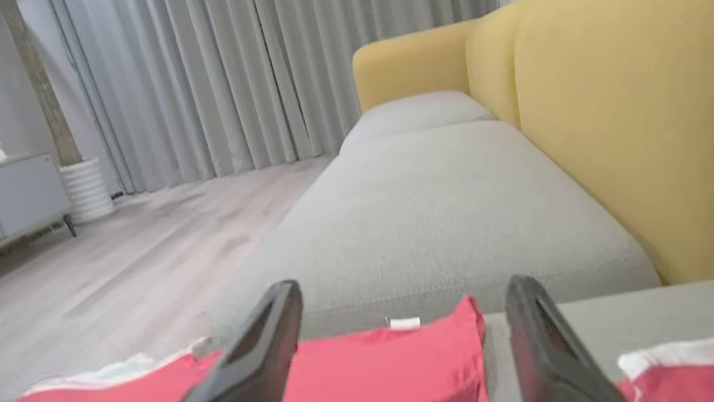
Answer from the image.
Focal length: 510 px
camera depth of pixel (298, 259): 69 cm.
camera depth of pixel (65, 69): 377 cm.
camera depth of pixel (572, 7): 94 cm.
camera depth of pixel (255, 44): 365 cm.
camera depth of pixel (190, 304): 159 cm.
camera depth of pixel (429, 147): 122 cm.
